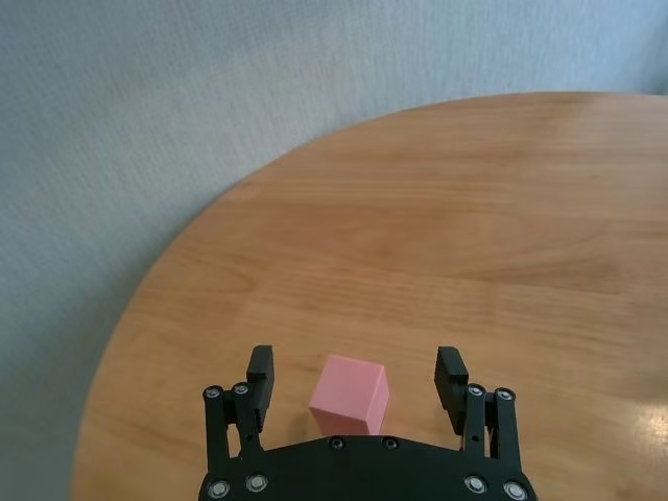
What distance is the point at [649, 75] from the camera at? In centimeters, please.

121.4 cm.

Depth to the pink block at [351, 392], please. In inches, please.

7.8 in.

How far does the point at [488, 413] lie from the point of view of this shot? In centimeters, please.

13.9 cm.

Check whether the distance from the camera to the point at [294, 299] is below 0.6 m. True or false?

True.

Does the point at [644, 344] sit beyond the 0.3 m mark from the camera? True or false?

False.

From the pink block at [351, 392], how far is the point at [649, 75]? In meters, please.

1.513 m.

